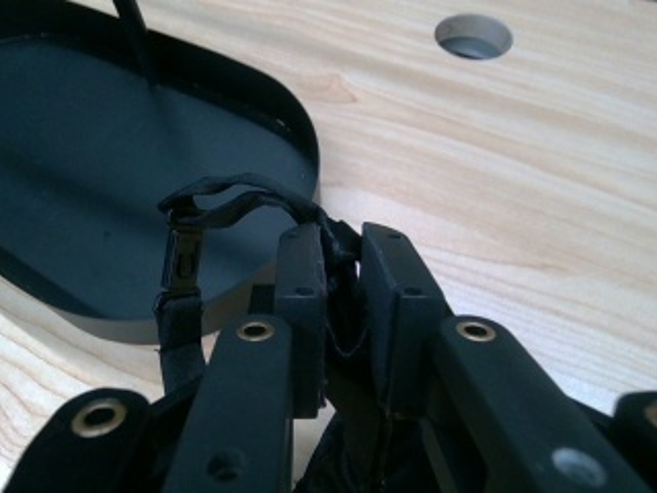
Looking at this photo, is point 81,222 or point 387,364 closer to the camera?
point 387,364

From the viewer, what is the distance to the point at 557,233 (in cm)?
21.9

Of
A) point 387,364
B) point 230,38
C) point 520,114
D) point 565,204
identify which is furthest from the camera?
point 230,38

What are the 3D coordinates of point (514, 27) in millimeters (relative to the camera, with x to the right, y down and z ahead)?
(123, -145, 302)

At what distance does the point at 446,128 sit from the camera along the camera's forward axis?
25.5cm

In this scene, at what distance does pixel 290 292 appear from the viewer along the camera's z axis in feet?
0.257

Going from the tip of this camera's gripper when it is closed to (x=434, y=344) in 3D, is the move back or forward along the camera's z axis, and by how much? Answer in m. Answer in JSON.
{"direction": "back", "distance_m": 0.037}

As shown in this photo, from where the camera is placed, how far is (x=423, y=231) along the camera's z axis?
0.721 ft

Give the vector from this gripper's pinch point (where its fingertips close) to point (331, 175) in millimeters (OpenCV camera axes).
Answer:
(-1, -44, 126)

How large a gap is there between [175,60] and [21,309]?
16.1 cm

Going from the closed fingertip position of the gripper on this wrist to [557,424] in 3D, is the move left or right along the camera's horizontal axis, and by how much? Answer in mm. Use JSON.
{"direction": "right", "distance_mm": 24}

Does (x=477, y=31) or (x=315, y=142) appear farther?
(x=477, y=31)

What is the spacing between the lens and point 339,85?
27.5 centimetres

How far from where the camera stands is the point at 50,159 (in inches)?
9.56

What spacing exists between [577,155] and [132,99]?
25.7cm

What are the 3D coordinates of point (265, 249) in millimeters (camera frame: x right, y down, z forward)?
(-30, 1, 212)

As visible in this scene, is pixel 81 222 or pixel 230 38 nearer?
pixel 81 222

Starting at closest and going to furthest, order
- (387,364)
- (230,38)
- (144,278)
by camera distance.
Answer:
(387,364) → (144,278) → (230,38)

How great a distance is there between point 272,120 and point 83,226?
116 mm

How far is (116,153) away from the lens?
9.62 inches

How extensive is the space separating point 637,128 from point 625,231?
73 mm

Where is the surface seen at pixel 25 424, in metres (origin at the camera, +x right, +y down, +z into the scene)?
(-0.123, 0.072, 0.173)

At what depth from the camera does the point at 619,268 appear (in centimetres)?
20.9

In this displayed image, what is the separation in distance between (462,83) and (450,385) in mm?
247

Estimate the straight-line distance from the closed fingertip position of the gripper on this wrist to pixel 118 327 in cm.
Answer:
10.5

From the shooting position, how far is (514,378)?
6.1 cm
